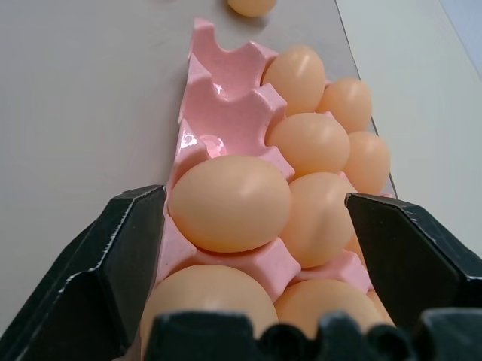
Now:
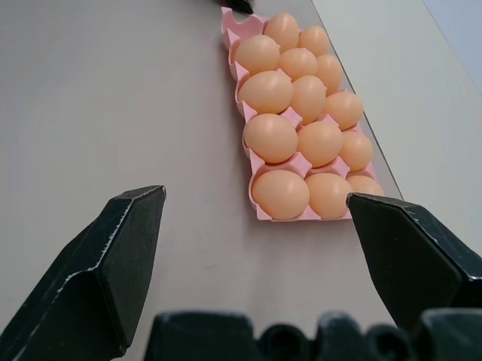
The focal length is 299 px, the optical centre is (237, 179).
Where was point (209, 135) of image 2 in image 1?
hidden
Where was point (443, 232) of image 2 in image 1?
on the gripper
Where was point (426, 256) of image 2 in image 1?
on the gripper
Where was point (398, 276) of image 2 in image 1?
on the gripper
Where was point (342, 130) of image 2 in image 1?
hidden
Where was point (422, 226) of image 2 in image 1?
on the gripper
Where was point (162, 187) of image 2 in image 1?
on the gripper
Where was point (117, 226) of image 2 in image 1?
on the gripper
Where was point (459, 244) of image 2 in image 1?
on the gripper
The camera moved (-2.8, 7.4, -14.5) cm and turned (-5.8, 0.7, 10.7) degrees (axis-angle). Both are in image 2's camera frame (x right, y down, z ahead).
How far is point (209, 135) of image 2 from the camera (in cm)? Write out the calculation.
Match in image 1: hidden, so can't triangulate
Depth by eye ~ 26.5 cm
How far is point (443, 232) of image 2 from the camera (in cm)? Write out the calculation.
Match in image 1: it moves with the camera, so can't triangulate
Depth by eye ~ 6.6 cm
